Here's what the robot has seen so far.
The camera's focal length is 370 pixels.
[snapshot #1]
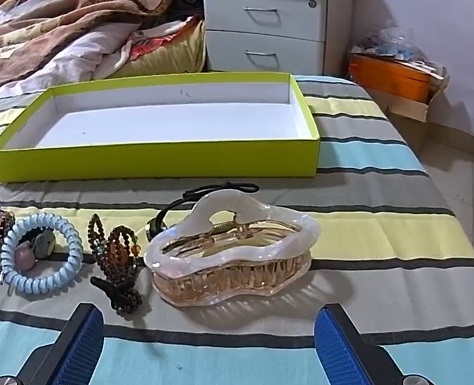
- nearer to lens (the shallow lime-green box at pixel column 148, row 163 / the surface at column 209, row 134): The shallow lime-green box at pixel column 148, row 163
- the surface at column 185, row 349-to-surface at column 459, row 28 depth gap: 38 in
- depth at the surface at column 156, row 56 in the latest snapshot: 41 in
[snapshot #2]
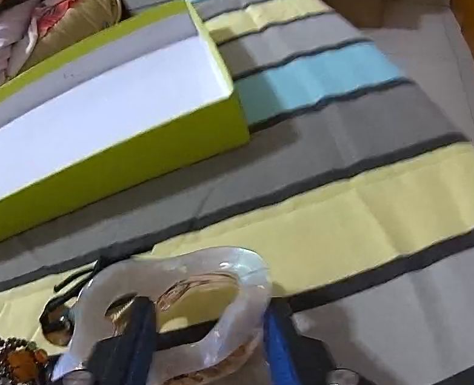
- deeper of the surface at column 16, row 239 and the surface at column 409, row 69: The surface at column 409, row 69
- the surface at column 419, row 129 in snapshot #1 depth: 47 in
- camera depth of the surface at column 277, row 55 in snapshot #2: 10 in
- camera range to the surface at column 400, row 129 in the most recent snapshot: 7 in
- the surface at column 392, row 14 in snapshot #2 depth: 45 in
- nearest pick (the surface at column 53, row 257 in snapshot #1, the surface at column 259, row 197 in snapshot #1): The surface at column 53, row 257 in snapshot #1
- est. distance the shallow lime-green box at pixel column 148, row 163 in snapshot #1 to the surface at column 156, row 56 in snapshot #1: 34 in
